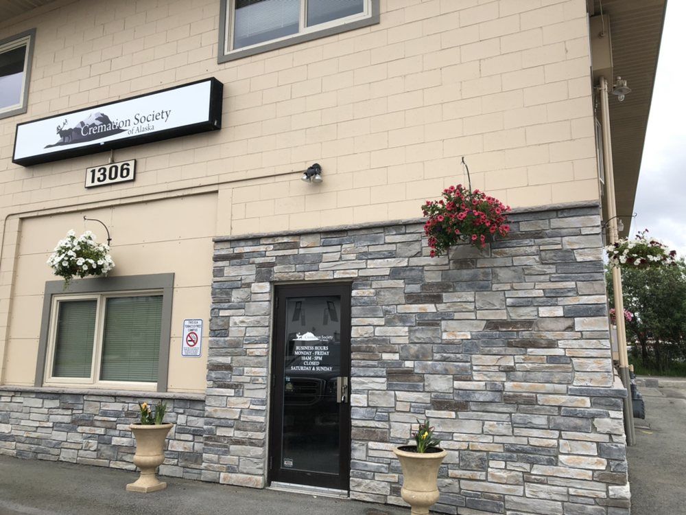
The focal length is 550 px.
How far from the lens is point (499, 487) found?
5.12 meters

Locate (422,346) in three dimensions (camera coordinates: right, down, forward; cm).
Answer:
(82, 92, 568)

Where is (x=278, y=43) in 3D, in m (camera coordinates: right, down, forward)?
(-0.84, -2.80, 7.16)

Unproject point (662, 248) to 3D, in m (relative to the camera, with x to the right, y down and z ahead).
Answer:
(3.20, -0.09, 5.48)

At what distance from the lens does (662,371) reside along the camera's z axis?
80.2 ft

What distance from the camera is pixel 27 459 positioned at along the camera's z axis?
7762 millimetres

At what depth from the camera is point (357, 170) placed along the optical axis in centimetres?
637

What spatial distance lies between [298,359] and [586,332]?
311 cm

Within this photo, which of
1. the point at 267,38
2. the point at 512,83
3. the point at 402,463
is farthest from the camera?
the point at 267,38

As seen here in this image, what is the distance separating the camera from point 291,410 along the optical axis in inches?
249

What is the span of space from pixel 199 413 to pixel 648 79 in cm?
847

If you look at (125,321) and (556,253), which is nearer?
(556,253)

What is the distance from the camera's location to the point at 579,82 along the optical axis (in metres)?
5.45

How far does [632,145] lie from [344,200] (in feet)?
24.6

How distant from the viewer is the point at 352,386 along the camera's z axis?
19.4 feet

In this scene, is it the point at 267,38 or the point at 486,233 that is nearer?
the point at 486,233

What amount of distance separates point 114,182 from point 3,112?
10.2ft

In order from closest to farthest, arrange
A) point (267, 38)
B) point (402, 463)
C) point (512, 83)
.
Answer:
point (402, 463)
point (512, 83)
point (267, 38)

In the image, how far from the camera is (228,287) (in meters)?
6.84

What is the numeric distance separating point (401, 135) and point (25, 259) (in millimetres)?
6423

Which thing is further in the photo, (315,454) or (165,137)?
(165,137)

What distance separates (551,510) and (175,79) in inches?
278

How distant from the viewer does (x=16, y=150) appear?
28.8 ft
